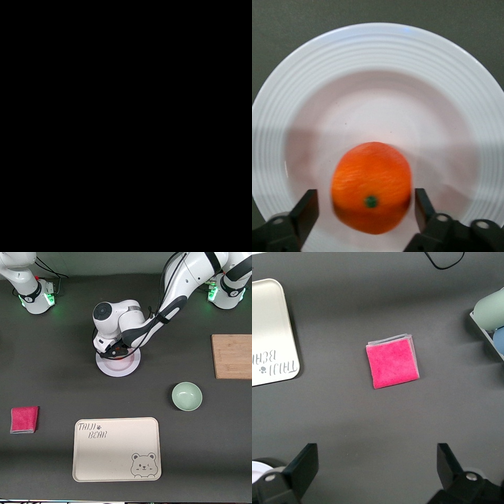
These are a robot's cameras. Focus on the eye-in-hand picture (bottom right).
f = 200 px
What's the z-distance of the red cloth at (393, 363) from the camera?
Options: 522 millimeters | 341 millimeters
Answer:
522 millimeters
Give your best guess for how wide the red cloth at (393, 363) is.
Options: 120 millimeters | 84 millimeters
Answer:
120 millimeters
